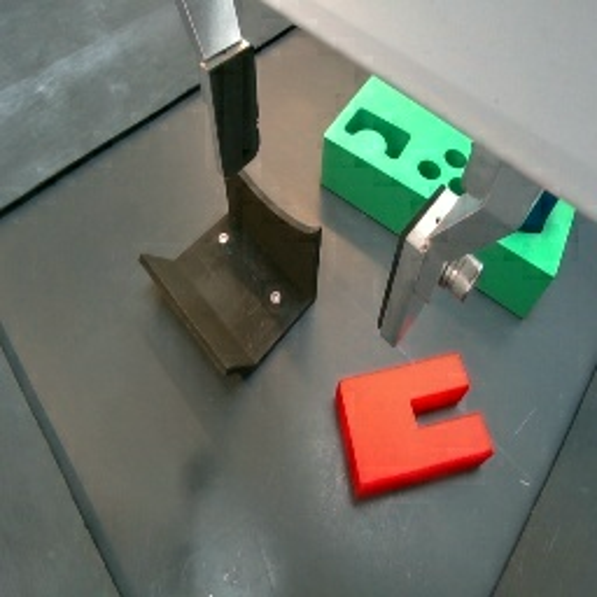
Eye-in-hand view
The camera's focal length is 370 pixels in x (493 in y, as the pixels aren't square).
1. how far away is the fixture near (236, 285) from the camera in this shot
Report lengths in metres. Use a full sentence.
In this image, the depth of the fixture near (236, 285) is roughly 0.341 metres.
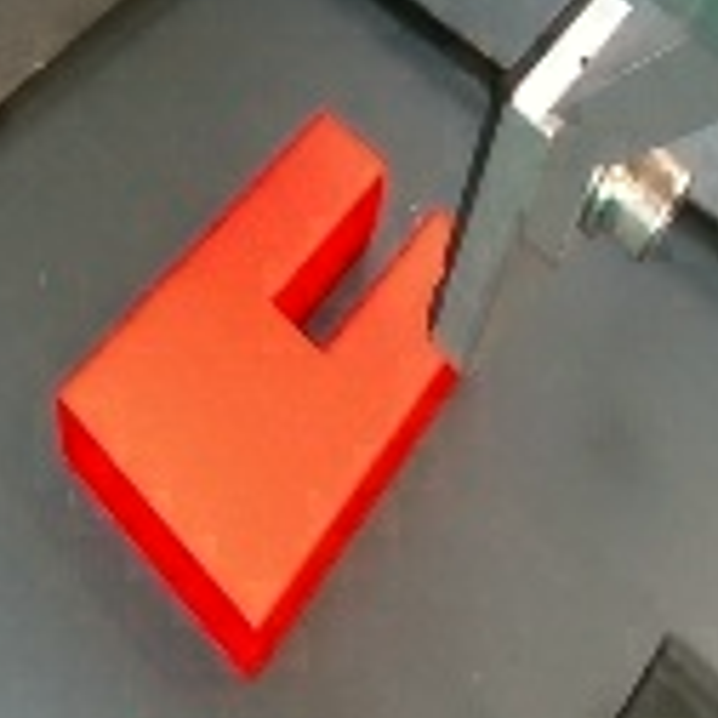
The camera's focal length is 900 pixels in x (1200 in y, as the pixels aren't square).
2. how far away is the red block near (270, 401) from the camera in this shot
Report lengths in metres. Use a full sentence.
In this image, the depth of the red block near (270, 401) is roughly 0.209 metres.
